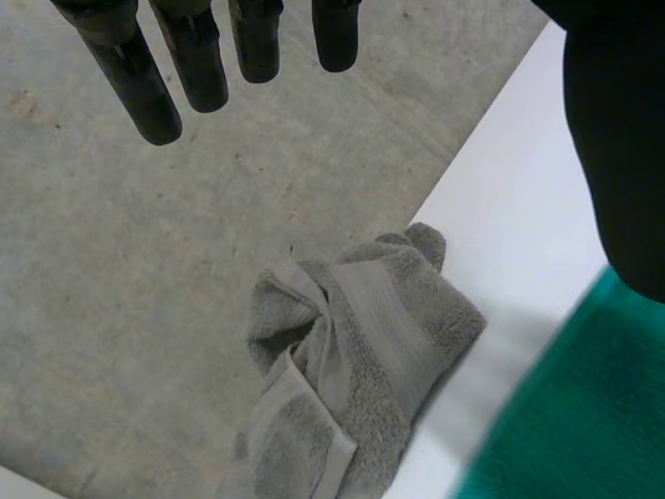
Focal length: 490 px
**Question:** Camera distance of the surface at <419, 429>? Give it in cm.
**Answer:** Around 30.3 centimeters.

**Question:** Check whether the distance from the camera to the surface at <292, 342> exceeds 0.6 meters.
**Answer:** no

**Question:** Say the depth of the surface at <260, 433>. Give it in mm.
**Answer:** That's 340 millimeters.

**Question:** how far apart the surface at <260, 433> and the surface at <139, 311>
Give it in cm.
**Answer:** My estimate is 26.7 centimeters.

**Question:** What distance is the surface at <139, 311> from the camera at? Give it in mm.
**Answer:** Maybe 544 millimeters.

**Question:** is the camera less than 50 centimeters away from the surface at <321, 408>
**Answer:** yes

